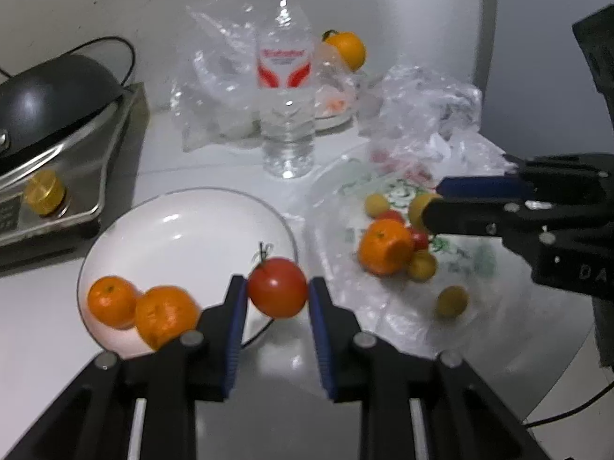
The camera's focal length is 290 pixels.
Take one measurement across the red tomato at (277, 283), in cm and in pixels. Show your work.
Physical size ≈ 2.6 cm
Endpoints: (262, 312), (291, 259)
Size in the image = sqrt((291 - 262)^2 + (312 - 259)^2) = 60 px
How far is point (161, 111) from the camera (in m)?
0.57
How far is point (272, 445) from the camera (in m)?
0.13
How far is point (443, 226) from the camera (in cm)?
12.3
